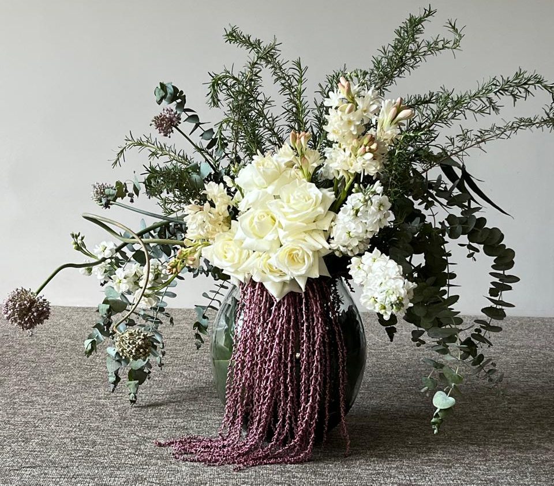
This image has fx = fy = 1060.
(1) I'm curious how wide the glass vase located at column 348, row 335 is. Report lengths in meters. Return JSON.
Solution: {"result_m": 0.22}
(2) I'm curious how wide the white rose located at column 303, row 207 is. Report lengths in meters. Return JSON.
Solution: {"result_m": 0.09}
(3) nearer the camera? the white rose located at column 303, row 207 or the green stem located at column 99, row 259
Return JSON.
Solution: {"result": "white rose"}
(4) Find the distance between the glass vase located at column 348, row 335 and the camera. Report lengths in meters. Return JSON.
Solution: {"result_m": 1.54}
